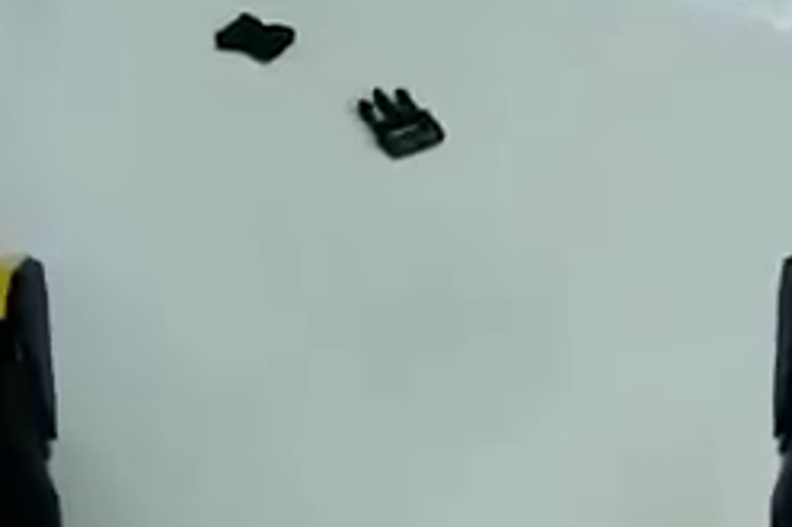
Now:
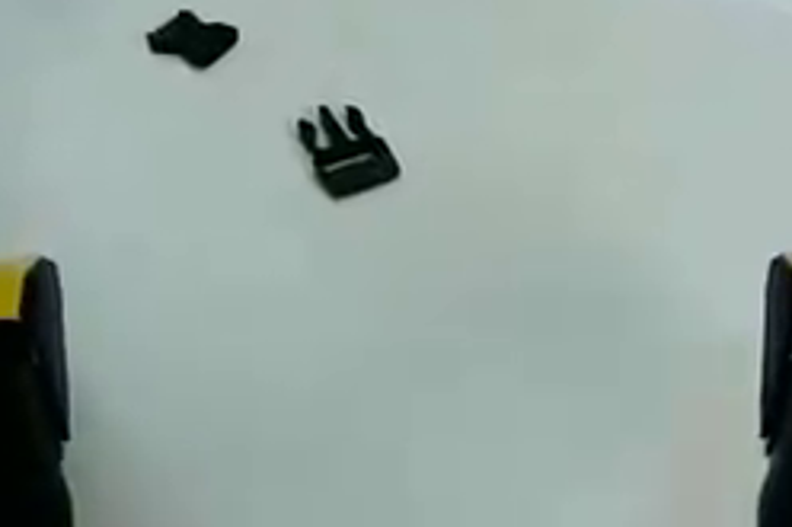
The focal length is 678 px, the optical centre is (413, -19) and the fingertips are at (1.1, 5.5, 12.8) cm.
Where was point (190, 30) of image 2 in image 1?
[251, 30]
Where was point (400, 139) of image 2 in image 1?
[440, 115]
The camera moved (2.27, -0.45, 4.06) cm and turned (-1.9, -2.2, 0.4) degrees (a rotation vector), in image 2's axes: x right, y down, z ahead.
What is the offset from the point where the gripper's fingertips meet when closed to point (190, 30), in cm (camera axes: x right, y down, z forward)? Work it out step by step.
Match in image 1: (251, 30)
Lens distortion: small
Corrected for the turn = (251, 30) rotated by (1.9, 2.2, -0.4) degrees = (279, 8)
Disparity in x = 279 - 190 = 89 px
Pixels from centre = 279 - 413 = -134 px
Depth = (focal length · move right - pixels from centre · move ahead) / disparity = (678 · 2.27 - (-134) · 4.06) / 89 = (1539.06 - (-544.04)) / 89 = 2083.1 / 89 = 23.4 cm
Right of the camera ≈ -8.0 cm
Down from the camera ≈ 1.8 cm
Offset = (right, down, depth) - fingertips = (-8.0, 1.8, 23.4) - (1.1, 5.5, 12.8) = (-9.1, -3.7, 10.6) cm
Would the fingertips close on that exact spot? no
